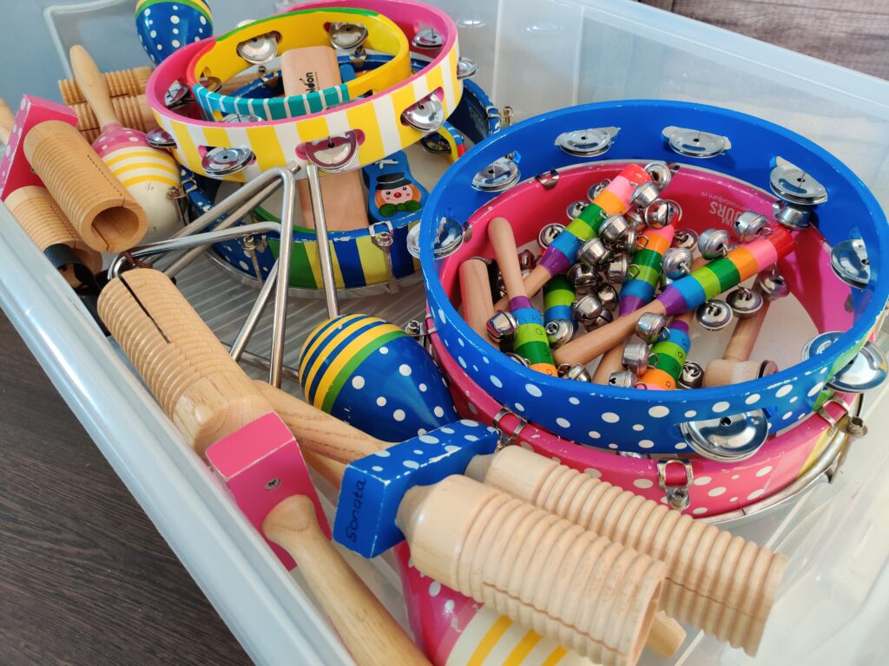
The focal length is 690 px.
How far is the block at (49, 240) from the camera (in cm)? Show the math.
Endpoints: (16, 189), (90, 280)
Physical size ~ 8.4 cm
Apparent size = sqrt((90 - 16)**2 + (280 - 189)**2) = 117 px
Depth = focal length * physical size / apparent size = 690 * 8.4 / 117 = 49.5 cm
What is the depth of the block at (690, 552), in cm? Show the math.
Endpoints: (469, 463), (770, 606)
Physical size ~ 14.3 cm
Apparent size = sqrt((770 - 469)**2 + (606 - 463)**2) = 333 px
Depth = focal length * physical size / apparent size = 690 * 14.3 / 333 = 29.6 cm
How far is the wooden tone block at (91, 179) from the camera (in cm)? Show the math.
Endpoints: (35, 125), (132, 248)
Physical size ~ 10.7 cm
Apparent size = sqrt((132 - 35)**2 + (248 - 125)**2) = 157 px
Depth = focal length * physical size / apparent size = 690 * 10.7 / 157 = 47.0 cm
